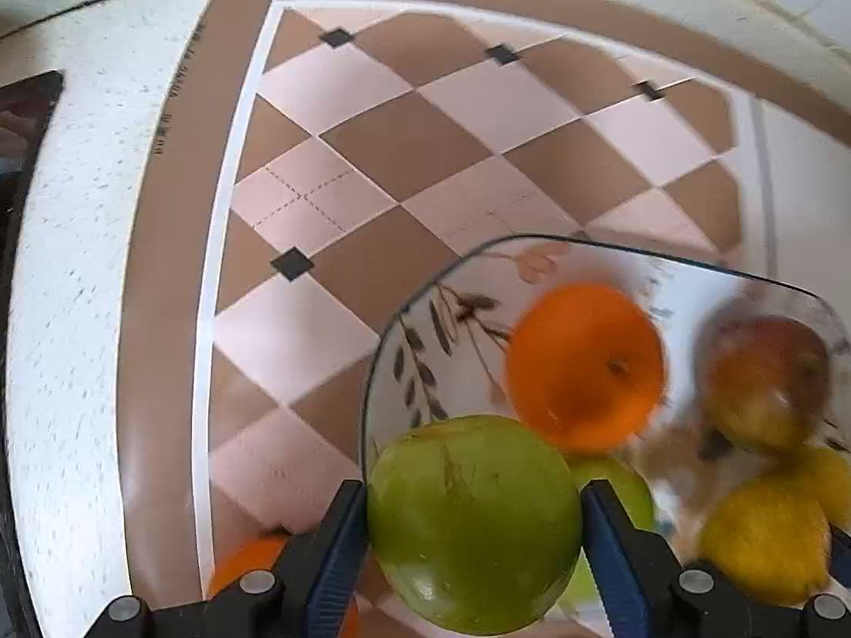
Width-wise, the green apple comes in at 49 mm.
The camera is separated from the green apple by 95 mm.
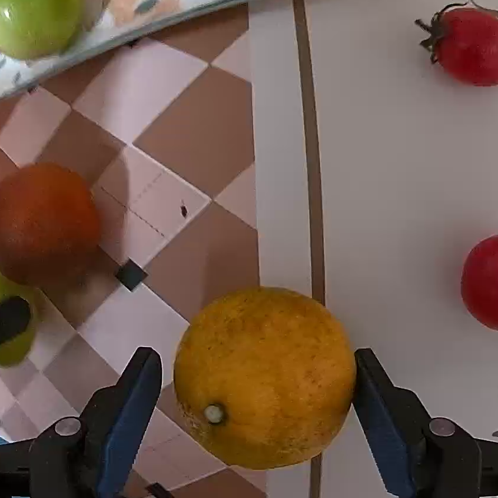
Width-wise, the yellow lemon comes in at 53 mm.
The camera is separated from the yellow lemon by 90 mm.
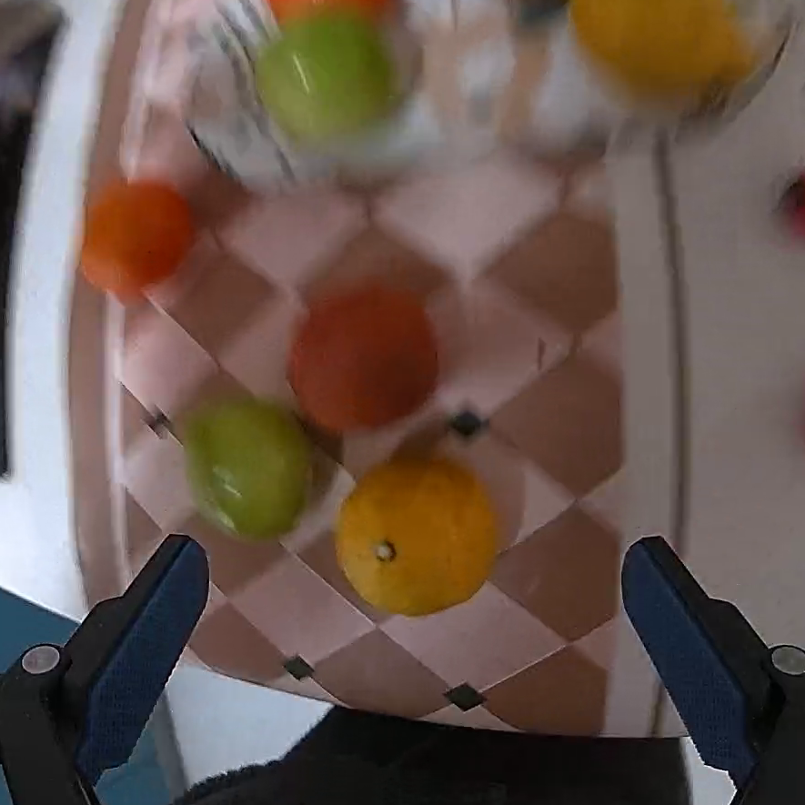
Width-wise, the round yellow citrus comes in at 57 mm.
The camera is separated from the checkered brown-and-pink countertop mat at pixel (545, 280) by 210 mm.
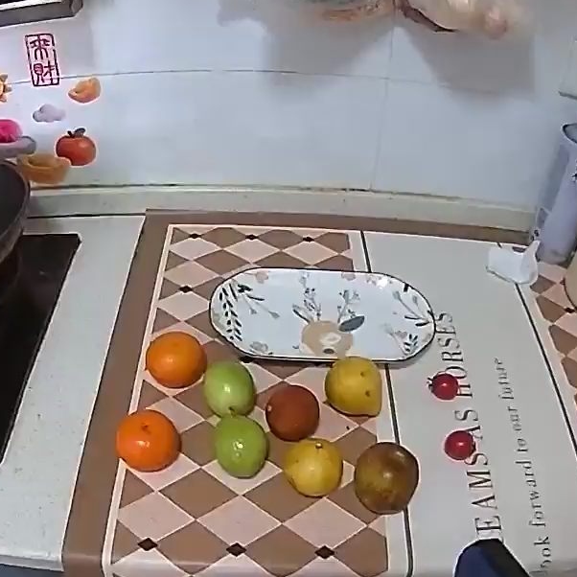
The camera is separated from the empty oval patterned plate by 730 mm.
